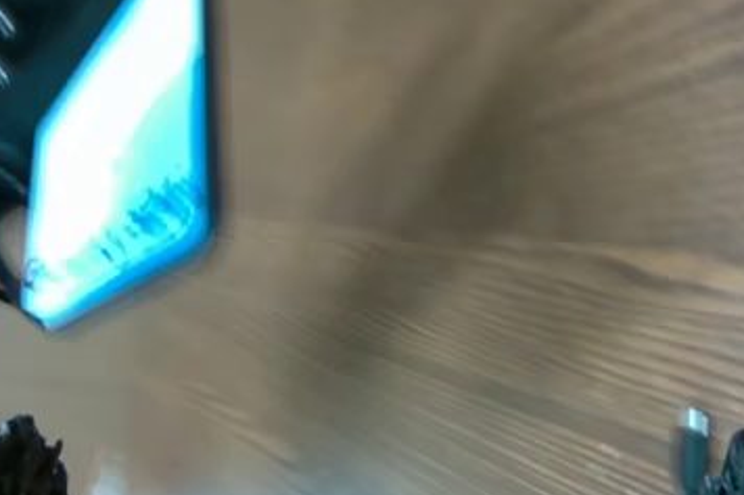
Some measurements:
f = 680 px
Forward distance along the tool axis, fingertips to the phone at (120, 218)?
79 mm.
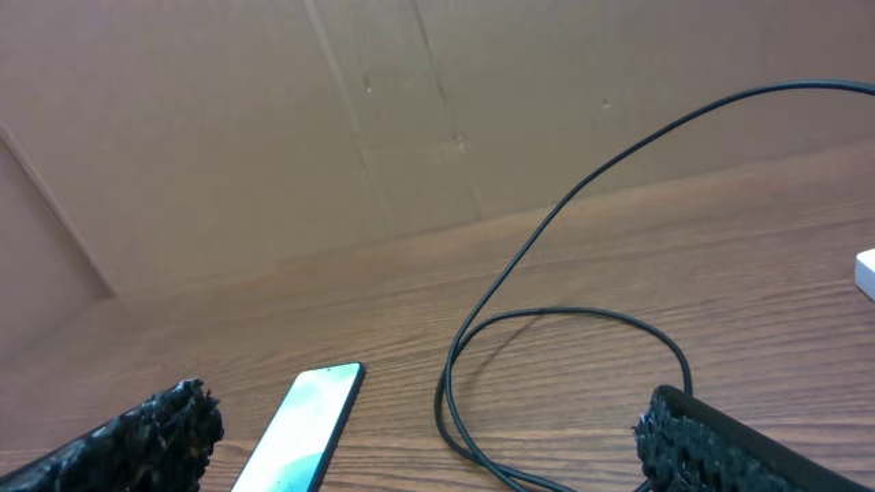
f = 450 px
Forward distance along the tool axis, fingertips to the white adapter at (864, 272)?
200 mm.
